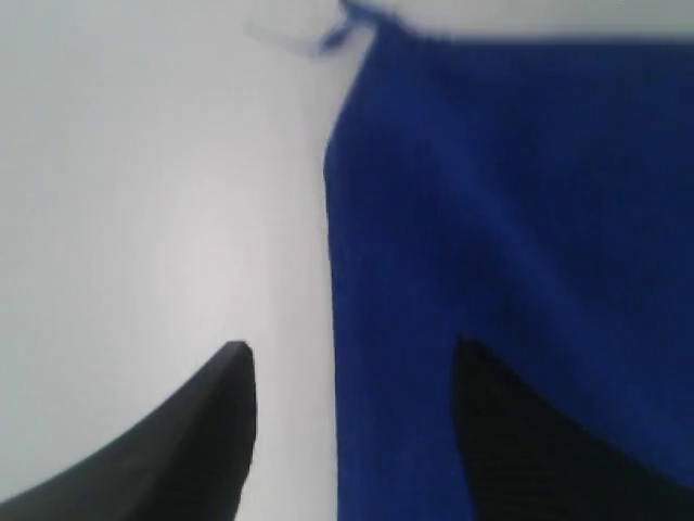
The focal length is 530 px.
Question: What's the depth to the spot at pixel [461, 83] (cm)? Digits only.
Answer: 18.0

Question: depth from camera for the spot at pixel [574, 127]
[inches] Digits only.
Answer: 6.9

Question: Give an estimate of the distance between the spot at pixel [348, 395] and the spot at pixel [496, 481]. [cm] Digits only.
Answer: 9.7

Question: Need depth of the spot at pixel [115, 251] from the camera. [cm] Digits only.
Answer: 19.2

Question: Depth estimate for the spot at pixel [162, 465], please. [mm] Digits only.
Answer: 71

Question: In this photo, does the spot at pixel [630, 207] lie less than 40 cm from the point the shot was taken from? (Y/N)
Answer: Y.

